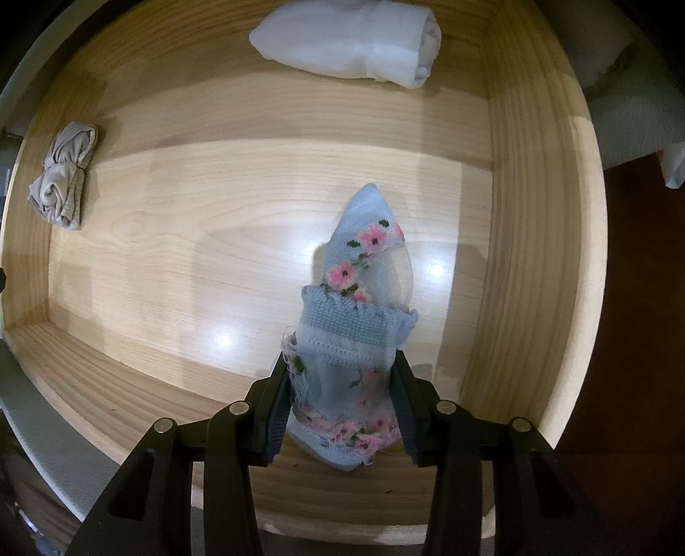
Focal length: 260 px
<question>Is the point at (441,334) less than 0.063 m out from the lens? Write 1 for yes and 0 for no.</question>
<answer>0</answer>
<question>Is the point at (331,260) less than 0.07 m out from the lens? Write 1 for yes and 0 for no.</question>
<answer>0</answer>
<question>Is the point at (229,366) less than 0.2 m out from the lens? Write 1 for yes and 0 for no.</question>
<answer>1</answer>
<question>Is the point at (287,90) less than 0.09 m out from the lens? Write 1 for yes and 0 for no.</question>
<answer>0</answer>
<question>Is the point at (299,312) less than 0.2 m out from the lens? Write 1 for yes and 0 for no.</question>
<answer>1</answer>
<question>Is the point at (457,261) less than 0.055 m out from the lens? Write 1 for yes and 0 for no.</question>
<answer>0</answer>
